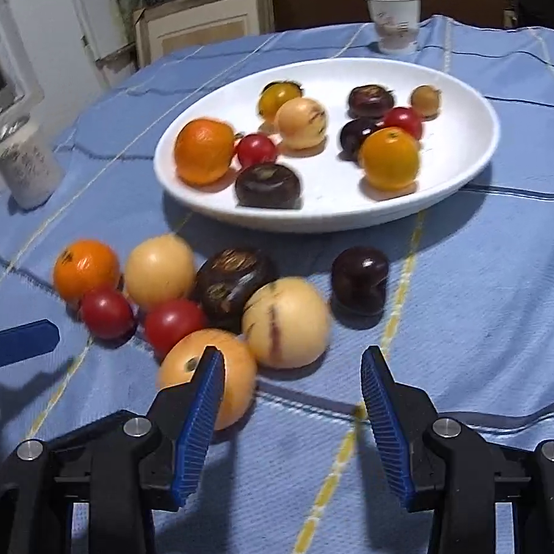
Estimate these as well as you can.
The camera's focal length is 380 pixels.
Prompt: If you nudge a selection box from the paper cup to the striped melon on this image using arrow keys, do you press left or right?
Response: left

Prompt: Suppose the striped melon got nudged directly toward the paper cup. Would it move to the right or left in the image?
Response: right

